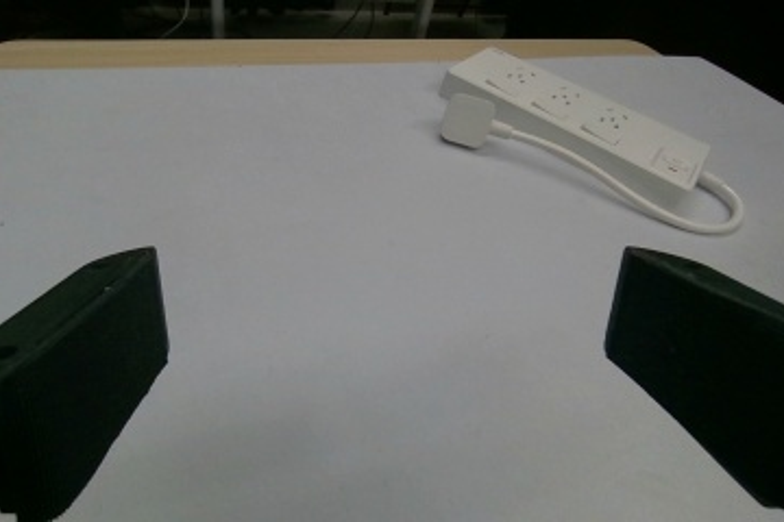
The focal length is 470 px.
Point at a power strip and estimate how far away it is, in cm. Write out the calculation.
Location: (549, 107)
Edge pixels: (454, 65), (698, 176)
Apparent span = sqrt((698 - 454)**2 + (176 - 65)**2) = 268 px
Actual span ~ 21.3 cm
Distance from the camera = focal length * actual span / apparent span = 470 * 21.3 / 268 = 37.4 cm
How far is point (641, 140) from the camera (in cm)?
37.7
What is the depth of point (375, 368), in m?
0.23
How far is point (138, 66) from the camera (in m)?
0.40
